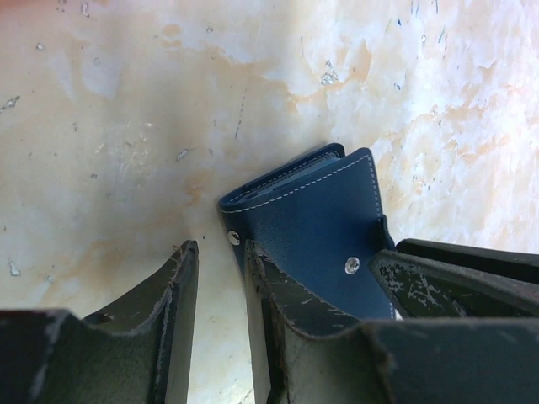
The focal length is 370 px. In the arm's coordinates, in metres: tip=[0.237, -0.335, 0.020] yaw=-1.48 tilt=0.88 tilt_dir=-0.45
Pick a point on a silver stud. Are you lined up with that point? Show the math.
Silver stud: at (353, 261)
Where the gripper would land if lowered straight down: (207, 243)
Offset right in the image ≈ 0.072 m
Offset up in the image ≈ -0.014 m
Image right, in the arm's axes = (cos(yaw), sin(yaw)) = (cos(-1.48), sin(-1.48)) = (0.091, -0.996)
Image up, in the arm's axes = (-sin(yaw), cos(yaw)) = (0.996, 0.091)
Move = offset right · image right + offset up · image up = 0.072 · (0.091, -0.996) + (-0.014) · (0.996, 0.091) = (-0.007, -0.073) m
New position = tip + move = (0.237, -0.335) + (-0.007, -0.073) = (0.230, -0.408) m
Length of the move = √((-0.007)² + (-0.073)²) = 0.073 m
Lined up (within 0.02 m)? 0.073 ≥ 0.02, so no
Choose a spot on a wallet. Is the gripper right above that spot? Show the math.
Wallet: at (306, 210)
Where the gripper would land if lowered straight down: (207, 243)
Offset right in the image ≈ 0.040 m
Offset up in the image ≈ 0.013 m
Image right, in the arm's axes = (cos(yaw), sin(yaw)) = (cos(-1.48), sin(-1.48)) = (0.091, -0.996)
Image up, in the arm's axes = (-sin(yaw), cos(yaw)) = (0.996, 0.091)
Move = offset right · image right + offset up · image up = 0.040 · (0.091, -0.996) + 0.013 · (0.996, 0.091) = (0.017, -0.039) m
New position = tip + move = (0.237, -0.335) + (0.017, -0.039) = (0.254, -0.374) m
Length of the move = √(0.017² + (-0.039)²) = 0.043 m
Lined up (within 0.02 m)? 0.043 ≥ 0.02, so no
